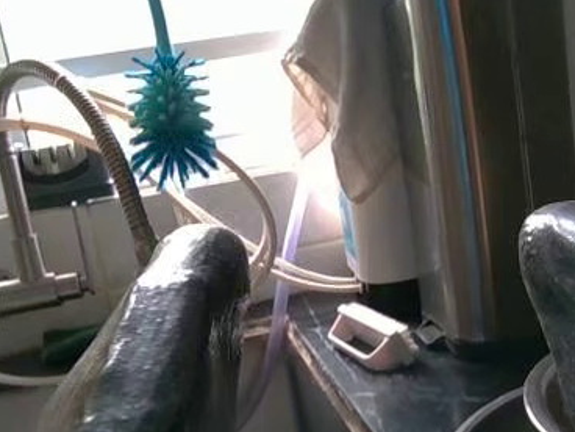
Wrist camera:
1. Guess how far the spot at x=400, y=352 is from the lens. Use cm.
about 37.8 centimeters
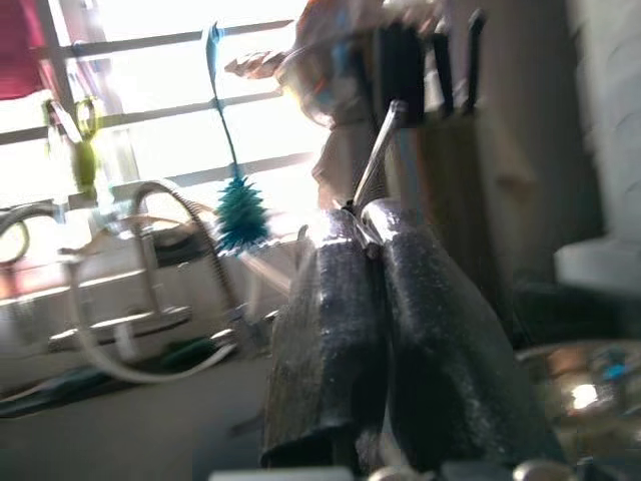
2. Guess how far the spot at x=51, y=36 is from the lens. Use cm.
about 53.4 centimeters
